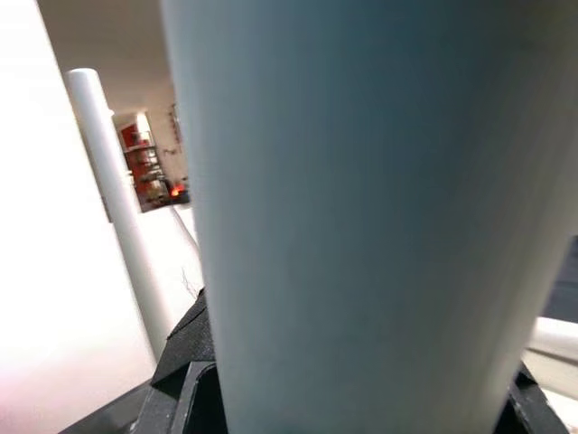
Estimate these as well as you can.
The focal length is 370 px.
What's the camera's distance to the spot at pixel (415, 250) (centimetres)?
About 4.3 cm
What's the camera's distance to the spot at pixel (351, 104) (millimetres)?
About 38 mm
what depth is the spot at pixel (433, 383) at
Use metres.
About 0.053 m
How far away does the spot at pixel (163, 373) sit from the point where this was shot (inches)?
About 2.5 in
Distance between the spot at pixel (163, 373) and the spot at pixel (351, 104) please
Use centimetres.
About 5.5 cm
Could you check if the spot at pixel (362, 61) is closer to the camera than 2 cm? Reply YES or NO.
NO
